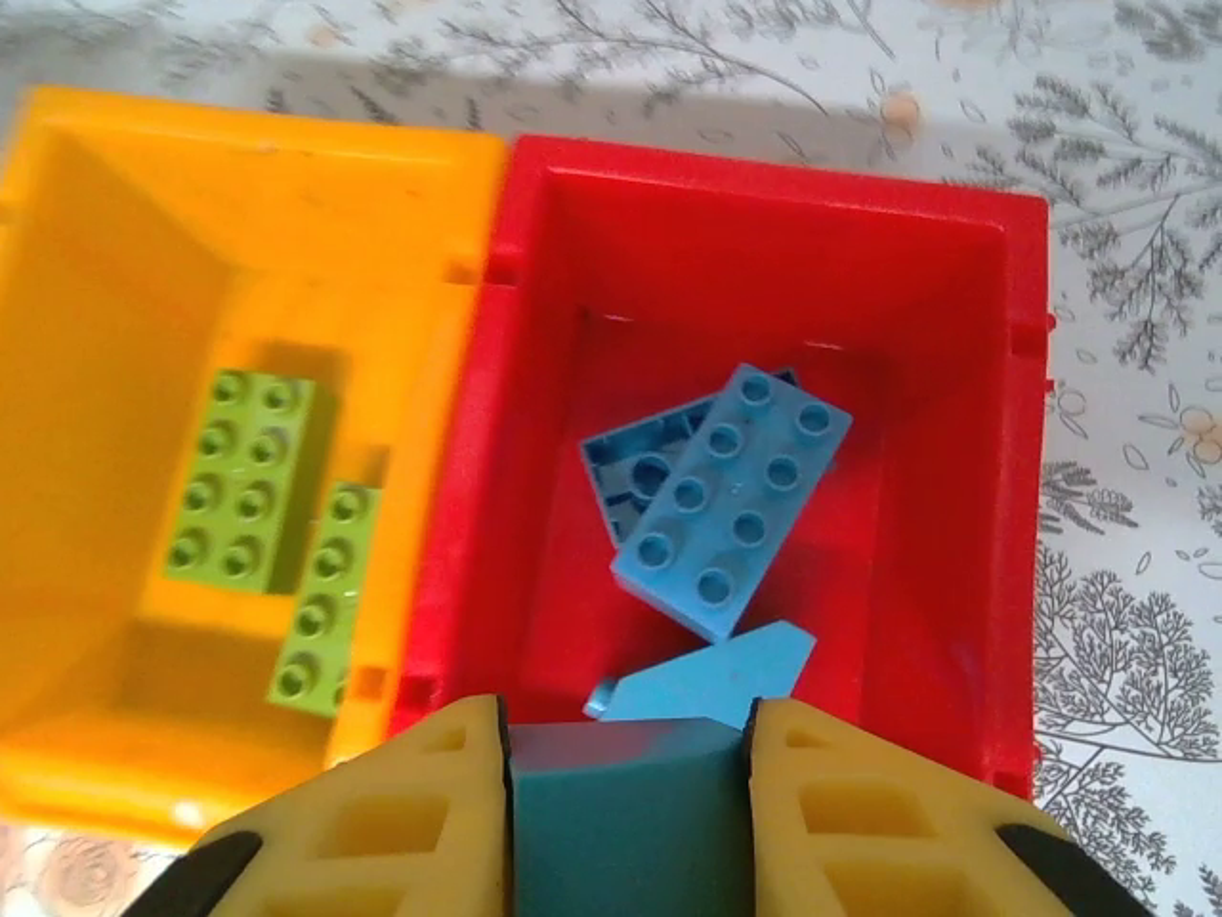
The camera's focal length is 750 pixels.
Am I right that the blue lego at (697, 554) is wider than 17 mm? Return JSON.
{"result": true}

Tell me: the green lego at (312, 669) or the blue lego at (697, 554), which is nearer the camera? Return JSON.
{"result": "blue lego"}

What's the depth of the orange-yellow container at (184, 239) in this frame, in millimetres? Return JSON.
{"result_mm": 219}

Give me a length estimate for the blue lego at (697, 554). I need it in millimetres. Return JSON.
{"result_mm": 64}

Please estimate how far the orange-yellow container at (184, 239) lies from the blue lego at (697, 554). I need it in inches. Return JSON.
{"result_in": 7.0}

